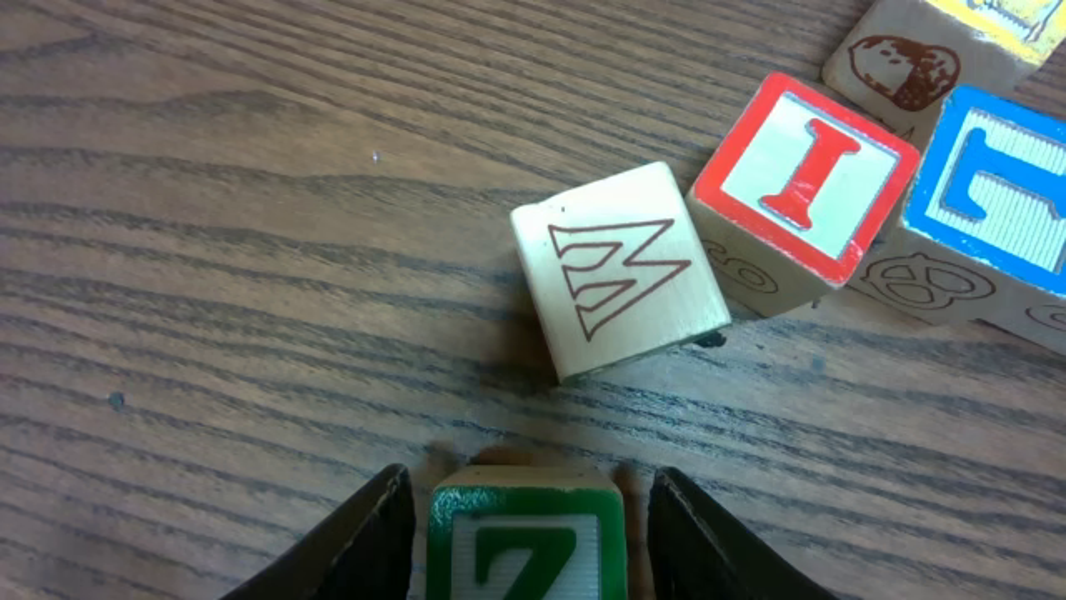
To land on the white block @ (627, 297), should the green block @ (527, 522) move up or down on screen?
Up.
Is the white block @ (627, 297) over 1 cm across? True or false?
True.
